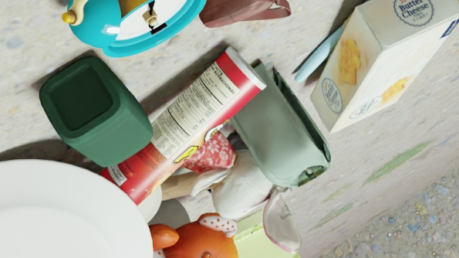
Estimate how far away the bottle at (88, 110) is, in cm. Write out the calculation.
Edges: (61, 69), (128, 158)
Real size across the view: about 9.5 cm
Apparent size = sqrt((128 - 61)^2 + (158 - 69)^2) = 111 px
Focal length: about 710 px
Depth = focal length * real size / apparent size = 710 * 9.5 / 111 = 60.8 cm
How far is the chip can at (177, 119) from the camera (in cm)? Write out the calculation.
Edges: (119, 188), (248, 65)
Real size across the view: about 17.3 cm
Apparent size = sqrt((248 - 119)^2 + (188 - 65)^2) = 178 px
Depth = focal length * real size / apparent size = 710 * 17.3 / 178 = 69.0 cm
